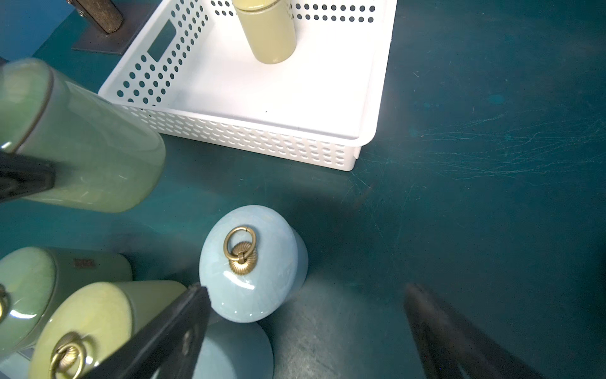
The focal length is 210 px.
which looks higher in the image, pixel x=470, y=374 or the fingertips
In the image, the fingertips appear higher than pixel x=470, y=374.
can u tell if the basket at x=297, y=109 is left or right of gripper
The basket at x=297, y=109? left.
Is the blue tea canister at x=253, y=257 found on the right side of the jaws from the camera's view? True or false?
false
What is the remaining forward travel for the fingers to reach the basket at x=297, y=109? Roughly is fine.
Around 0.27 metres to go.
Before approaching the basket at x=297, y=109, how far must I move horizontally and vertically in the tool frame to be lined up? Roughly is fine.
The sideways and vertical offset from the gripper's axis to the basket at x=297, y=109 is 0.01 metres left and 0.03 metres up.
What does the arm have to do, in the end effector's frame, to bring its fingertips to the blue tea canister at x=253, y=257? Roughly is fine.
You'd move 0.04 metres left, 0.03 metres down and 0.06 metres forward.
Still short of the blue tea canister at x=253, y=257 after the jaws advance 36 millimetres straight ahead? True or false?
true
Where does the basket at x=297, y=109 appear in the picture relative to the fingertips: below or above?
In the picture, the basket at x=297, y=109 is above the fingertips.
